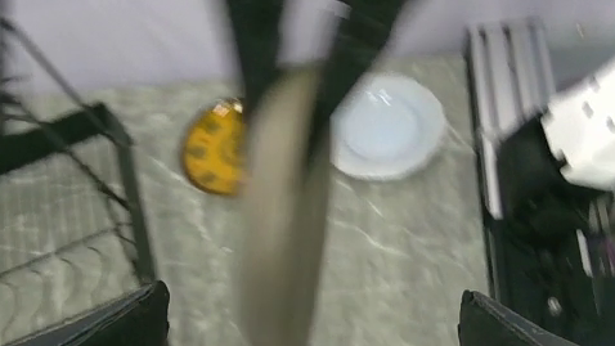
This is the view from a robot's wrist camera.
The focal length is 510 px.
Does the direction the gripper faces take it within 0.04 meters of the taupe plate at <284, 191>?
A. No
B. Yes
B.
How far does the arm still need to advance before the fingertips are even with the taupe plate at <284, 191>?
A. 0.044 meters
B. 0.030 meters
B.
